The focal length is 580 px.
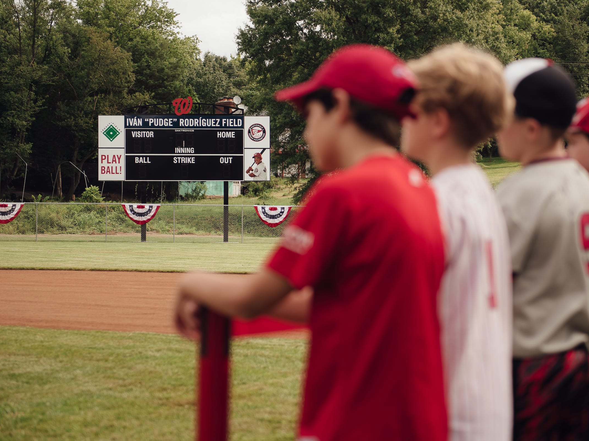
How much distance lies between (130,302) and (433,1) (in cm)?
3458

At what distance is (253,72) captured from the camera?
4316 centimetres

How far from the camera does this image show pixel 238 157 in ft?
85.7

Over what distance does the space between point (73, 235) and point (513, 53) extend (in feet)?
121

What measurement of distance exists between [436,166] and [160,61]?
59608mm

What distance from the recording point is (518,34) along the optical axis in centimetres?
5882

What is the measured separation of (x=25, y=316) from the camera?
9474 mm

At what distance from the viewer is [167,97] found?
193 feet

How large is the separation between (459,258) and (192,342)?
6417 mm

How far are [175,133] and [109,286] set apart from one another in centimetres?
1427

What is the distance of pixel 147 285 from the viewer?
42.5 feet

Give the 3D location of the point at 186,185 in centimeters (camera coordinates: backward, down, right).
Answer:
(-5173, -309, -953)

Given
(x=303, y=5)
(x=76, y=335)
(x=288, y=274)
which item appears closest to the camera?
(x=288, y=274)

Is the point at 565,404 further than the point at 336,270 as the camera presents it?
Yes

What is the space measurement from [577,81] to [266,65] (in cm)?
3614

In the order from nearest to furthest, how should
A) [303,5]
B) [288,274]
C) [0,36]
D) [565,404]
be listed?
[288,274]
[565,404]
[303,5]
[0,36]

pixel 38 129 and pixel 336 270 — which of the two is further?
pixel 38 129

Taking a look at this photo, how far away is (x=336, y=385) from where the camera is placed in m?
1.39

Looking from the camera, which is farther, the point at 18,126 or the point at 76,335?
the point at 18,126

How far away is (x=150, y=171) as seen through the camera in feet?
86.0

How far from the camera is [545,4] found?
240 ft

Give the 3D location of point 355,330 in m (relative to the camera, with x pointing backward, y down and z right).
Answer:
(-1.38, 0.26, 0.14)

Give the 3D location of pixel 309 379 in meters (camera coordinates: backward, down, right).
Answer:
(-1.44, 0.39, 0.04)
